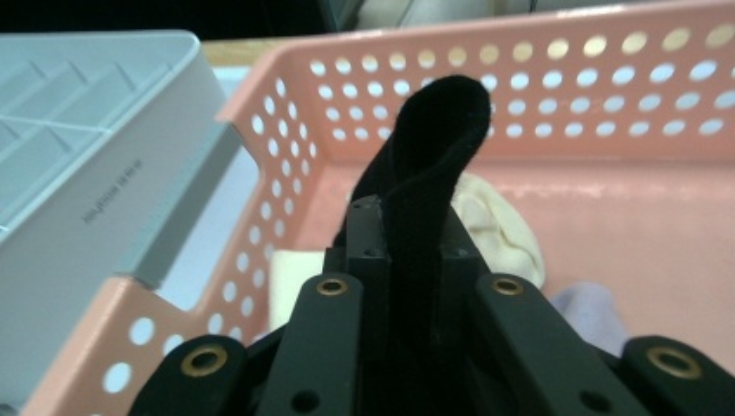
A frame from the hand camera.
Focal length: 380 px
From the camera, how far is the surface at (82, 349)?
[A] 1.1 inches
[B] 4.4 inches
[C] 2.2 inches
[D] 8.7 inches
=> [B] 4.4 inches
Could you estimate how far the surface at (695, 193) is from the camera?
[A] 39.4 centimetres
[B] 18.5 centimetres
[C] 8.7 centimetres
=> [B] 18.5 centimetres
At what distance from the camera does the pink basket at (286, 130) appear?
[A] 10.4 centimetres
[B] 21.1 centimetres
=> [B] 21.1 centimetres
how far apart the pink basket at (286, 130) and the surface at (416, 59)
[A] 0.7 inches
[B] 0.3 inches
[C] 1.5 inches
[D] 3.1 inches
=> [D] 3.1 inches
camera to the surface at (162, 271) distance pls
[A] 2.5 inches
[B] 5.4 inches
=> [B] 5.4 inches
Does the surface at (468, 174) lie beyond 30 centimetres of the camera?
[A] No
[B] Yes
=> [A] No
